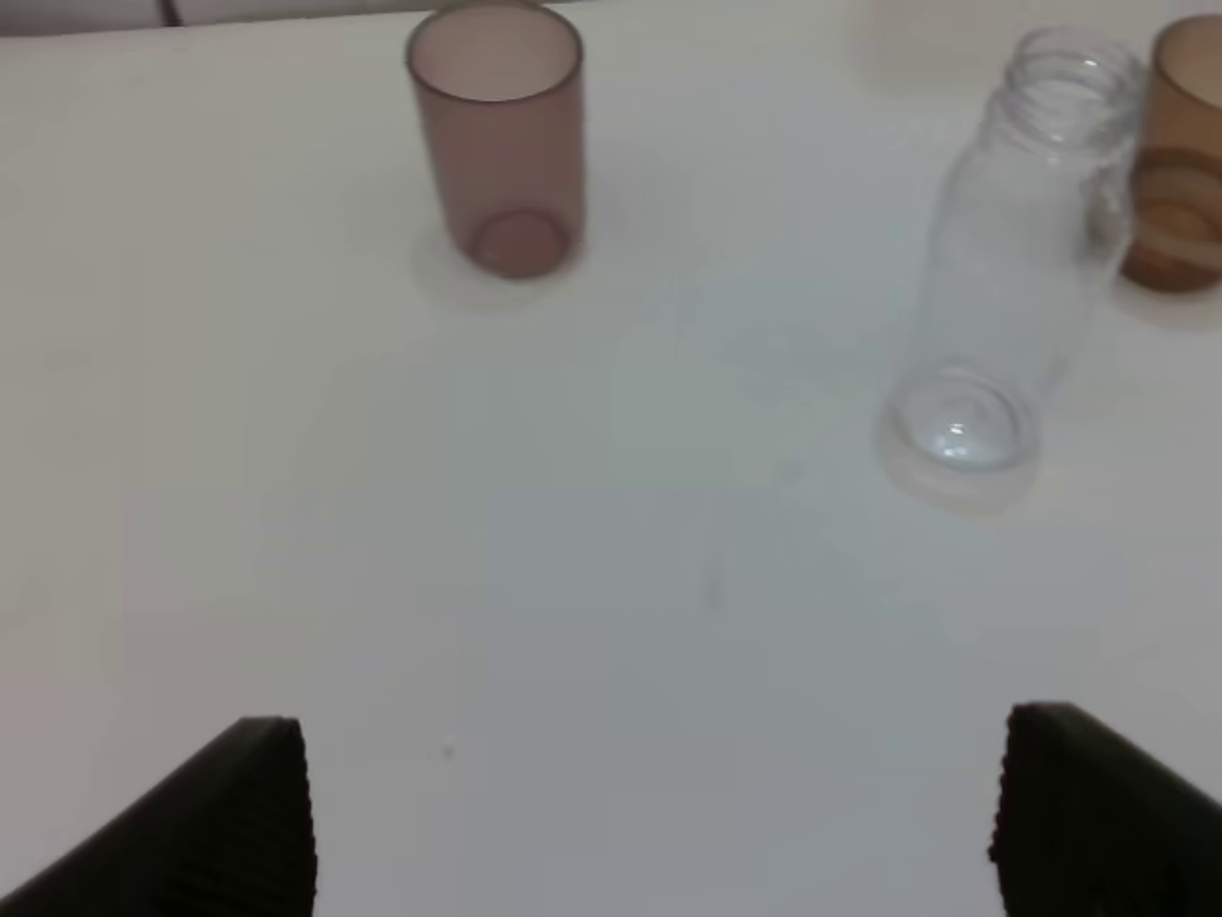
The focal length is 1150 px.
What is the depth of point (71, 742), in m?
0.383
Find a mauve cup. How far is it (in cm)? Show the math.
Pixel: (499, 136)
Edges: (426, 141), (582, 139)
Apparent size = √((582 - 426)² + (141 - 139)²) = 156 px
Real size ≈ 6.4 cm
Depth = focal length · real size / apparent size = 1150 · 6.4 / 156 = 47.2 cm
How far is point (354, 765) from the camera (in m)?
0.379
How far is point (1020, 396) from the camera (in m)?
0.447
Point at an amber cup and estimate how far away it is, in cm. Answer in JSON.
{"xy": [1180, 165], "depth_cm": 47.3}
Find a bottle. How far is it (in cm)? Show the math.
Pixel: (1007, 247)
Edges: (923, 482), (1109, 40)
Apparent size = √((1109 - 923)² + (482 - 40)²) = 480 px
Real size ≈ 17.0 cm
Depth = focal length · real size / apparent size = 1150 · 17.0 / 480 = 40.7 cm
